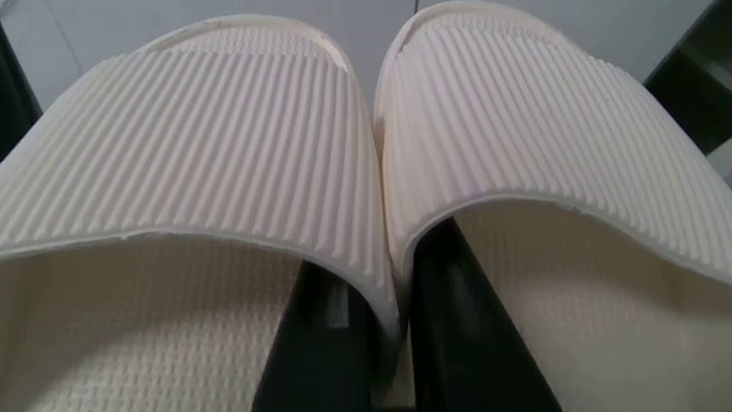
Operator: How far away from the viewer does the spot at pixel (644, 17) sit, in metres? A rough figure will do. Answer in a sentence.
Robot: From the viewpoint of this photo, the spot at pixel (644, 17) is 0.35 metres away.
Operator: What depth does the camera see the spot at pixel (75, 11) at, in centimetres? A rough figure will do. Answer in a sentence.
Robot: Seen from the camera, the spot at pixel (75, 11) lies at a depth of 97 centimetres.
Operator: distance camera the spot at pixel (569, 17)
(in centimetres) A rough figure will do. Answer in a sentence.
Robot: Seen from the camera, the spot at pixel (569, 17) lies at a depth of 41 centimetres.
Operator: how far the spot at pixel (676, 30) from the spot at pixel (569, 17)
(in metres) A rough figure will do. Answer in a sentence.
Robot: From the spot at pixel (676, 30) to the spot at pixel (569, 17) it is 0.09 metres.
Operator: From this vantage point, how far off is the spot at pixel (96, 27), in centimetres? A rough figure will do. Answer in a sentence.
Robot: The spot at pixel (96, 27) appears at a camera distance of 95 centimetres.
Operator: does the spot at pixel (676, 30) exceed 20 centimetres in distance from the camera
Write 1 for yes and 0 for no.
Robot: 1
